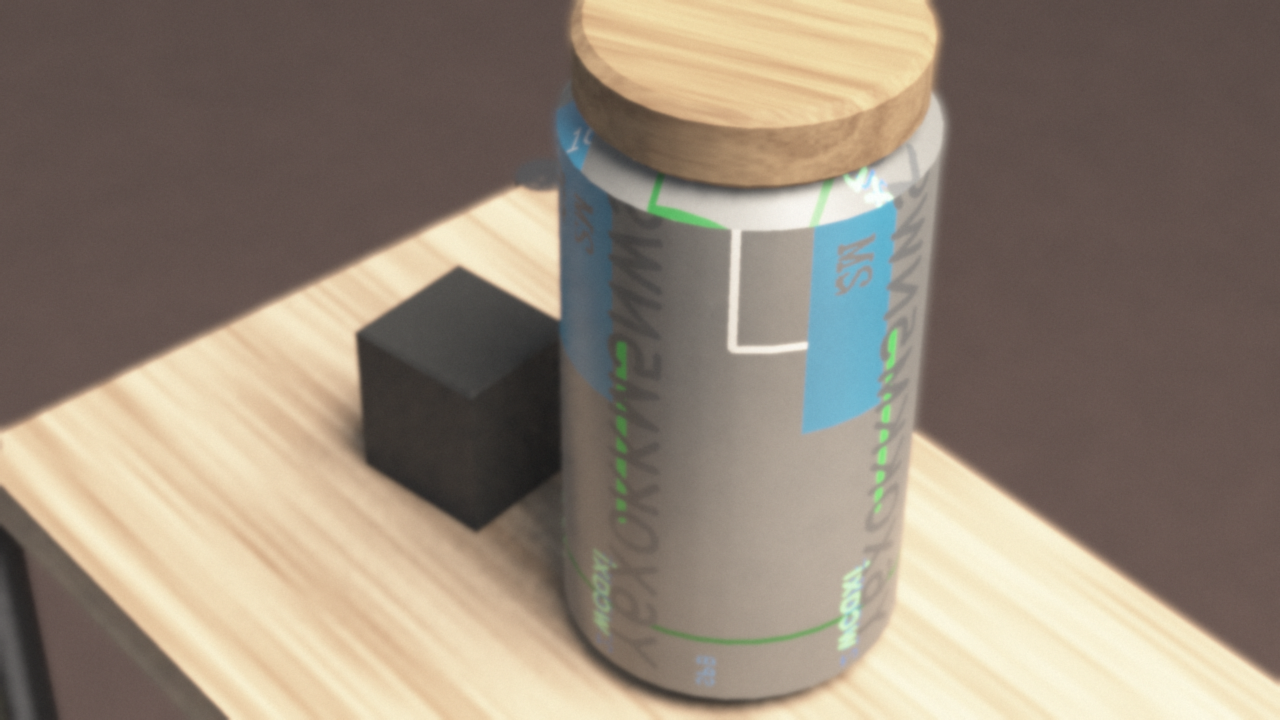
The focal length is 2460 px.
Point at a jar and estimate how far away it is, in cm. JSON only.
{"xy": [742, 329], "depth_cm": 40.8}
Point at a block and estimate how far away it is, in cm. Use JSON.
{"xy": [462, 396], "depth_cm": 48.5}
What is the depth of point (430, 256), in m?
0.582
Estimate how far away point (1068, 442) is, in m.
2.305
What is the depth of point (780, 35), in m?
0.404
